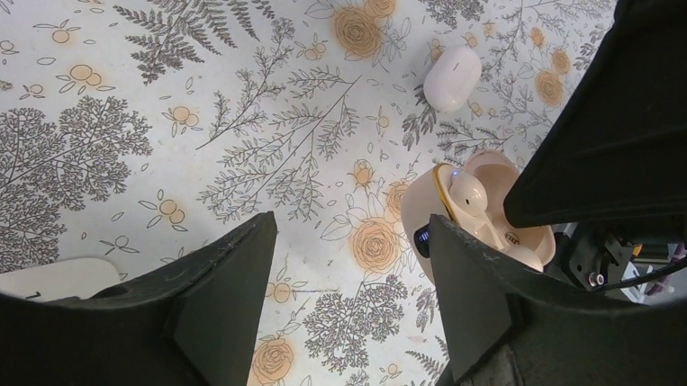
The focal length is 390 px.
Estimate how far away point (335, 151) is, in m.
0.292
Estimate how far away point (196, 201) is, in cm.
24.7
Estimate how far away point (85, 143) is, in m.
0.227
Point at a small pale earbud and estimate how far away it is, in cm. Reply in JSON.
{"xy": [466, 188], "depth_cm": 15.1}
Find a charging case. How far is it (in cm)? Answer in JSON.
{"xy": [426, 201], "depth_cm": 15.7}
